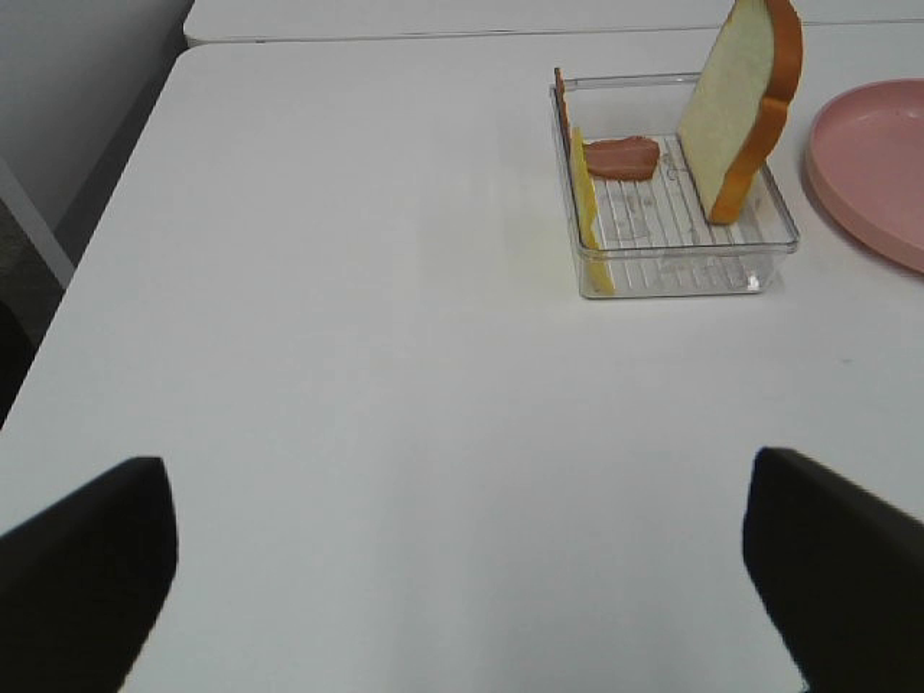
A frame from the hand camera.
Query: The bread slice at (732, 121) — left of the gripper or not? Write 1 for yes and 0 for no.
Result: 0
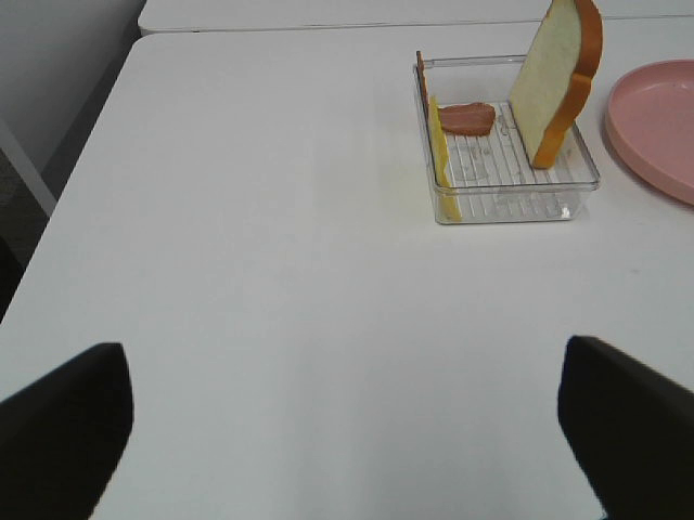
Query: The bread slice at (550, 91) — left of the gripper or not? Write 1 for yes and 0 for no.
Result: 0
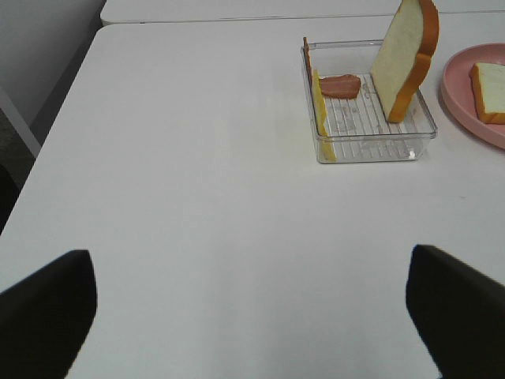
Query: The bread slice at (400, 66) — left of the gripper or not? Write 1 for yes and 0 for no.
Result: 0
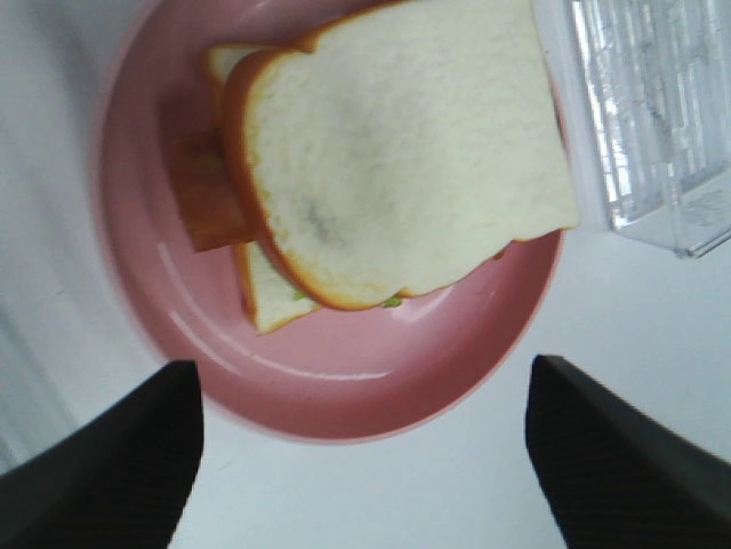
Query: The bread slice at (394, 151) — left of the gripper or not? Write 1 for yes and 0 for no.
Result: 0
